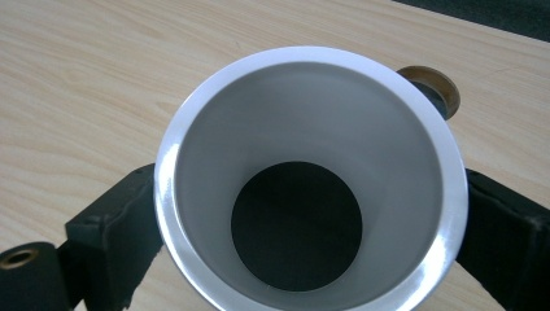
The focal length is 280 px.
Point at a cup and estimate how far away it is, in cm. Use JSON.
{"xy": [311, 180], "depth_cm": 13.0}
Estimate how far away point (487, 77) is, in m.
0.202
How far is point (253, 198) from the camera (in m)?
0.129
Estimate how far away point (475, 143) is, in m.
0.182
